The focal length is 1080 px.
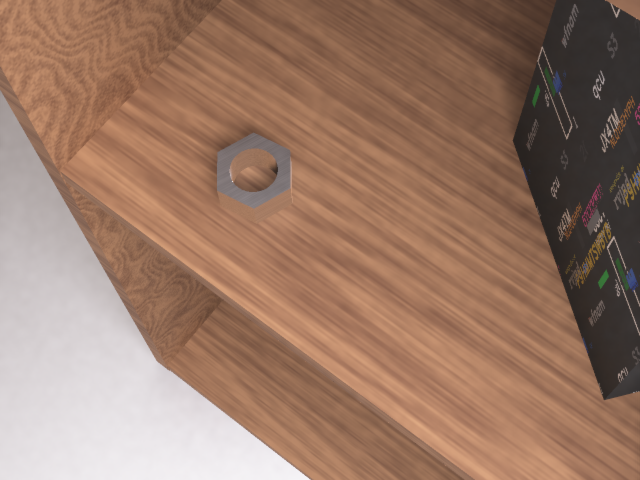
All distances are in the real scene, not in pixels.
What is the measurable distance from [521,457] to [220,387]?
305mm

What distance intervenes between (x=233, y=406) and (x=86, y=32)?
1.043 ft

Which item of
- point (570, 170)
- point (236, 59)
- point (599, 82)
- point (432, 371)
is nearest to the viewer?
point (599, 82)

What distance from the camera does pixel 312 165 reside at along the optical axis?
15.53 inches

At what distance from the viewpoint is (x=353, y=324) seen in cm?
37.1

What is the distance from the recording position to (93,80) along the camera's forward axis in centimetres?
37.8

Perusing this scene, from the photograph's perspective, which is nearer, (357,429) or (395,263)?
(395,263)

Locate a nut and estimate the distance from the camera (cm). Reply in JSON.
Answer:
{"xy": [249, 157], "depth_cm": 38.8}

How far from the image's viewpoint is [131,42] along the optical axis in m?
0.384

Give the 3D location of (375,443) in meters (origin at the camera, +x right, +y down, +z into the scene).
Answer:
(0.032, 0.116, 0.617)

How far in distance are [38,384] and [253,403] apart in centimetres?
13.0

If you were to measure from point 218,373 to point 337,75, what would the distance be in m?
0.274

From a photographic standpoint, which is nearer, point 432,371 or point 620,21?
point 620,21

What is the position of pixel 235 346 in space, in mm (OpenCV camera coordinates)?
(-50, 63, 641)

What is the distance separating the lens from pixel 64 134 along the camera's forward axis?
383mm

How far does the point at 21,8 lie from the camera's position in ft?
1.049

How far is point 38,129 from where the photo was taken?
0.367 meters

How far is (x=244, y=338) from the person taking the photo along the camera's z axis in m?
0.642
